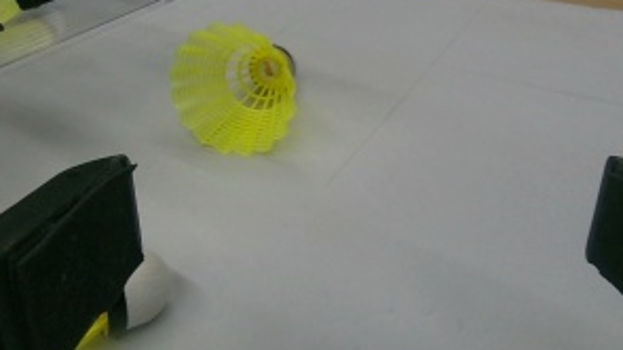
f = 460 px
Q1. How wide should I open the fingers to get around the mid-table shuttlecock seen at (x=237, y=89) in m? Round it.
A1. 0.06 metres

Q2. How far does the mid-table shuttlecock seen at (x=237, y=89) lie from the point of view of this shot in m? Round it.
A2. 0.23 metres

